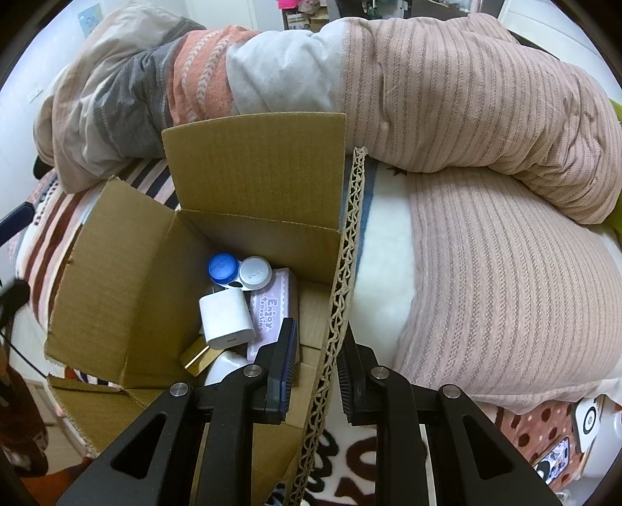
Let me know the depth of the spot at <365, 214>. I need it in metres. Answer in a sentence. From the viewpoint of this photo, the spot at <365, 214> is 0.278 m away.
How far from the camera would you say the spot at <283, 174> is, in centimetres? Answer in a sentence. Measured from the camera, the spot at <283, 174> is 13.1 cm away.
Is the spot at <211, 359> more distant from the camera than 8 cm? Yes
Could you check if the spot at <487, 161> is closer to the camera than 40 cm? Yes
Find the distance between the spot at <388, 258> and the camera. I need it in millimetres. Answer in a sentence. The camera is separated from the spot at <388, 258> by 244 mm.
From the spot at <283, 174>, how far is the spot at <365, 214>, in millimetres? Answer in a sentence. The segment joining the spot at <283, 174> and the spot at <365, 214> has a length of 168 mm.
